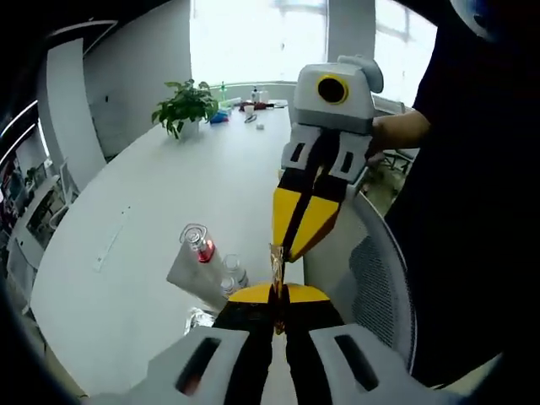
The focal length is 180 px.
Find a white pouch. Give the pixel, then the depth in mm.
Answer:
(187, 272), 193 mm

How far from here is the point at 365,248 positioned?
27.3cm

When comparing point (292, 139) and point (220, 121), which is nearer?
point (292, 139)

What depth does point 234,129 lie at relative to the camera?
0.98 meters

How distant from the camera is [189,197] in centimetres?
53.7

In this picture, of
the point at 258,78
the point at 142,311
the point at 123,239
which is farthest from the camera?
the point at 258,78

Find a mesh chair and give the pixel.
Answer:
(371,278)

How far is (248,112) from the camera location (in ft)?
3.71

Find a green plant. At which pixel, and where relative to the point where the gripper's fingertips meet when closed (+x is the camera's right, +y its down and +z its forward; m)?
(186, 105), offset (-0.456, -0.560, 0.632)

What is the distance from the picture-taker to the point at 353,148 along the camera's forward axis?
0.463 ft

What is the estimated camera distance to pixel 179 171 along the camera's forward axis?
64.9 cm

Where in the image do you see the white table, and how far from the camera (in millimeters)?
(135,254), 365 millimeters

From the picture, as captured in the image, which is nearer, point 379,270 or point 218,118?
point 379,270

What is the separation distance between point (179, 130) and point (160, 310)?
900 millimetres

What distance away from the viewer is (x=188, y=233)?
230 mm

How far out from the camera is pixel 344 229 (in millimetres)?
334

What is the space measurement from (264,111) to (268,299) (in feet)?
4.67

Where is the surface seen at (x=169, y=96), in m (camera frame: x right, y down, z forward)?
(-1.513, -1.531, 1.929)

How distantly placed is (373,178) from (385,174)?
0.28 metres

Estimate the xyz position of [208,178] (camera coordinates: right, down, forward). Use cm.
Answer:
(-23.2, -8.5, 61.0)

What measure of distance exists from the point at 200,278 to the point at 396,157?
2.87 meters
